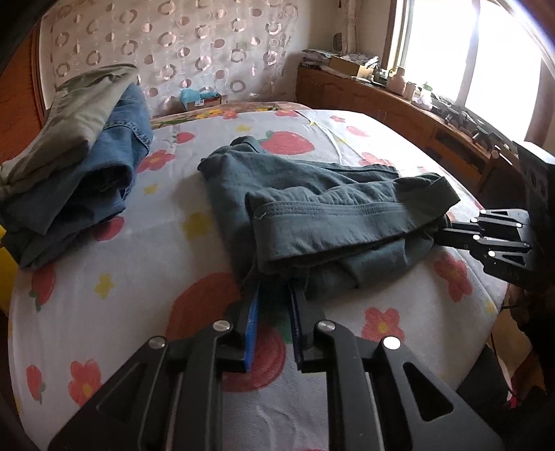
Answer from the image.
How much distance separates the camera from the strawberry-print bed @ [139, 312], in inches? The strawberry-print bed @ [139, 312] sits about 4.4 in away.
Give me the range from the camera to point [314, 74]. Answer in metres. The camera is 1.585 m from point [314, 74].
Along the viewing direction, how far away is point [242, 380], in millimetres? I'd say 95 mm.
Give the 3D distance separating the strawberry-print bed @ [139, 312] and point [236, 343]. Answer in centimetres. Somewhere around 8.5 cm.
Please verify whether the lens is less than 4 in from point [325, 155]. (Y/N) N
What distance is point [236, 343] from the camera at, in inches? Maybe 2.9 in.
